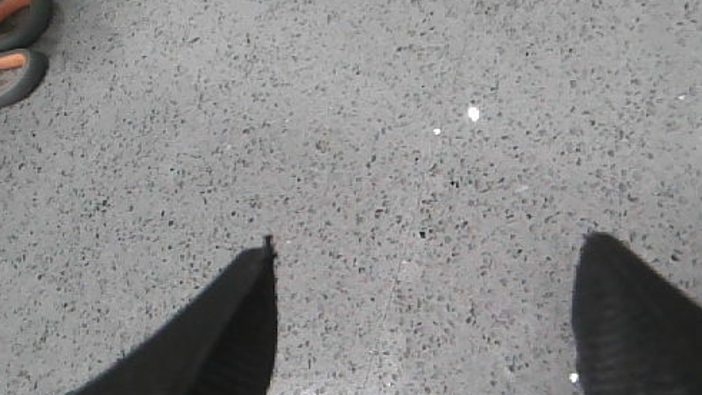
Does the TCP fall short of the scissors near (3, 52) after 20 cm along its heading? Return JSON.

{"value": true}

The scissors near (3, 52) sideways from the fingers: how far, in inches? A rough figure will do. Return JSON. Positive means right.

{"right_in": -10}

